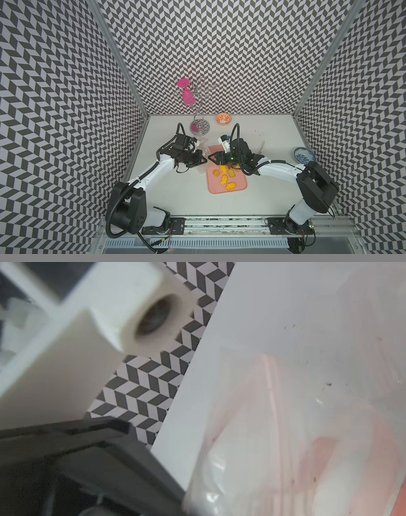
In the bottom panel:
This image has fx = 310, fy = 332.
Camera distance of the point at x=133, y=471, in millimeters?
In camera coordinates, the point at x=133, y=471 has a depth of 128 millimeters.
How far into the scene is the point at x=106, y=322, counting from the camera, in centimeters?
The estimated depth of the point at x=106, y=322 from the camera is 11.0 centimeters.
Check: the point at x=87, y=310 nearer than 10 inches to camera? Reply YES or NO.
YES.
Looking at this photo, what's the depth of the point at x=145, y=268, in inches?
The point at x=145, y=268 lies at roughly 4.2 inches from the camera.
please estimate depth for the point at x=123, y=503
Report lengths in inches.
The z-distance from the camera to the point at x=123, y=503 is 4.4 inches.
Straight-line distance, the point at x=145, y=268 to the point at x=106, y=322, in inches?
Measured point to point, the point at x=145, y=268 and the point at x=106, y=322 are 0.8 inches apart.
